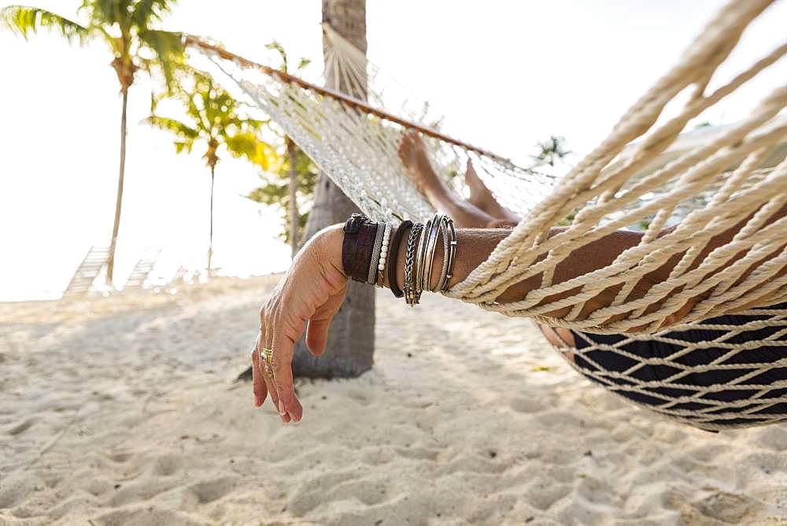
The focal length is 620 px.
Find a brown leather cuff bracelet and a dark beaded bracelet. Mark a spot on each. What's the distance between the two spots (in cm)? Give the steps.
Brown leather cuff bracelet: pixel (358, 246), depth ≈ 49.5 cm
Dark beaded bracelet: pixel (396, 257), depth ≈ 49.1 cm
Difference in the image plane ≈ 3.2 cm
Depth difference = 49.5 - 49.1 = 0.4 cm
Straight-line distance = √(difference in the image plane² + depth difference²) = √(3.2² + 0.4²) = 3.2 cm
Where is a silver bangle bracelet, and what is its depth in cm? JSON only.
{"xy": [431, 250], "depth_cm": 47.0}
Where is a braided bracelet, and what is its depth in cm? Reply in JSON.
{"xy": [409, 264], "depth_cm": 48.0}
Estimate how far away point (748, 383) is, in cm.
61.8
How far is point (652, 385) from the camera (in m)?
0.68
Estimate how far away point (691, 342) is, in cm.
62.2
